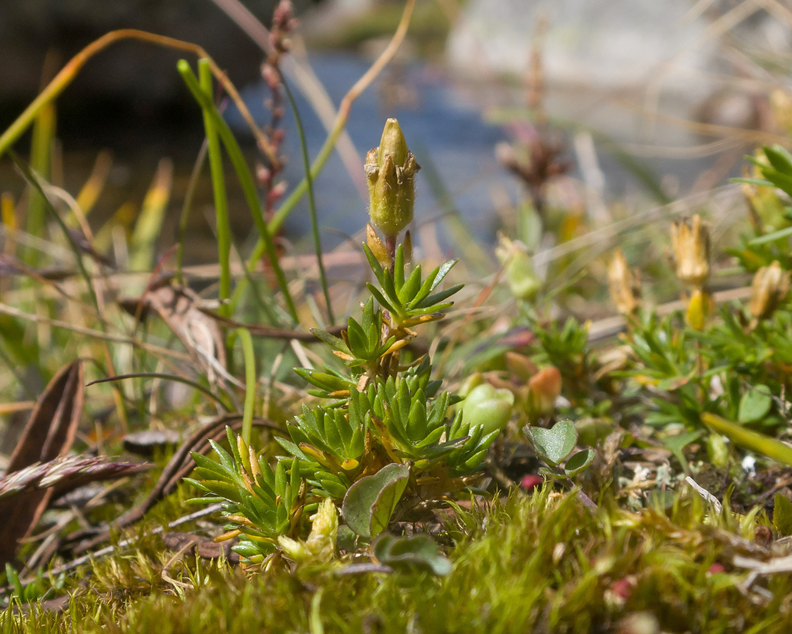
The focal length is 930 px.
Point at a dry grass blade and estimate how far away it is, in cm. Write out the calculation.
Location: (187, 326)
Endpoints: (152, 288), (242, 386)
Span in the image = sqrt((242 - 152)^2 + (386 - 288)^2) = 133 px
Real span: about 1.4 cm
Distance = focal length * real span / span in the image = 930 * 1.4 / 133 = 9.8 cm
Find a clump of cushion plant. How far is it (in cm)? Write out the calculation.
Location: (362, 407)
Endpoints: (301, 556), (415, 163)
Span in the image = sqrt((415 - 301)^2 + (556 - 163)^2) = 409 px
Real span: about 2.9 cm
Distance = focal length * real span / span in the image = 930 * 2.9 / 409 = 6.6 cm
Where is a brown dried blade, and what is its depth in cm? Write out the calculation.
Location: (168, 476)
Endpoints: (75, 552), (268, 419)
Span in the image = sqrt((268 - 75)^2 + (552 - 419)^2) = 234 px
Real span: about 2.0 cm
Distance = focal length * real span / span in the image = 930 * 2.0 / 234 = 7.9 cm
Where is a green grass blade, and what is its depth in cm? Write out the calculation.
Location: (244, 183)
Endpoints: (184, 59), (296, 321)
Span in the image = sqrt((296 - 184)^2 + (321 - 59)^2) = 285 px
Real span: about 2.7 cm
Distance = focal length * real span / span in the image = 930 * 2.7 / 285 = 8.8 cm
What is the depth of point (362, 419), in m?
0.066
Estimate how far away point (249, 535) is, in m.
0.066
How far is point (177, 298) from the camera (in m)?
0.103
